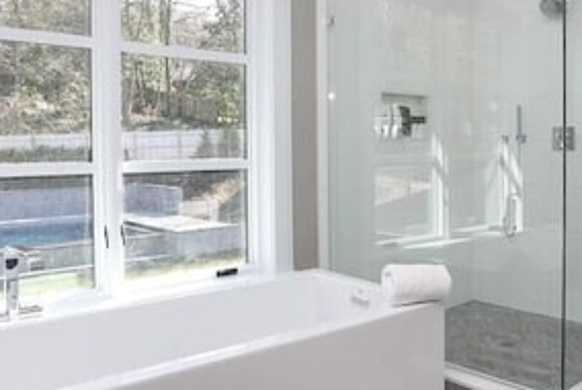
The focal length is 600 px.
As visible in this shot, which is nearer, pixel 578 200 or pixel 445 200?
pixel 578 200

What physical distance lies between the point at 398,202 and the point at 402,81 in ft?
2.21

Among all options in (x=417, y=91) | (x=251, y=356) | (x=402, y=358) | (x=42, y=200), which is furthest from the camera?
(x=417, y=91)

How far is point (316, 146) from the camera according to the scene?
3418 mm

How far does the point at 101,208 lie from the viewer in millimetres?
2871

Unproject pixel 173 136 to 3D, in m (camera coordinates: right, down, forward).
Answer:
(-0.53, -0.29, 3.06)

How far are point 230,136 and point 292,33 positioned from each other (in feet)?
2.09

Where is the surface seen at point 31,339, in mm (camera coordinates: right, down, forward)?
(-890, 507, 2436)

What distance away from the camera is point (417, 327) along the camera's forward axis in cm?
237

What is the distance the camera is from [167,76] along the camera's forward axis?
3.02 meters

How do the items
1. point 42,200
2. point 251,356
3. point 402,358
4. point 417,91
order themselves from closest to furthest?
point 251,356, point 402,358, point 42,200, point 417,91

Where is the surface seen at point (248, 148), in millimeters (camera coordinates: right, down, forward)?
(-198, -251, 3308)

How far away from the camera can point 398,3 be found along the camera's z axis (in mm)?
3236

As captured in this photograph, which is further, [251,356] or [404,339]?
[404,339]

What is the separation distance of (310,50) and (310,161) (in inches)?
24.0

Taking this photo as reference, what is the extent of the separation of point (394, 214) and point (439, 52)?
3.05ft

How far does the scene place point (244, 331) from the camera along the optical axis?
2956 mm

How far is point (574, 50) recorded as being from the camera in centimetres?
250

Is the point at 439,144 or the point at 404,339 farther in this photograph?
the point at 439,144

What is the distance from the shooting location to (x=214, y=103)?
318cm

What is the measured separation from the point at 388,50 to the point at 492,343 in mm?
1655

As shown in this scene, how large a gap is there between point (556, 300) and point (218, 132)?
184 centimetres

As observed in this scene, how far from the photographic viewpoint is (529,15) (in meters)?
2.62
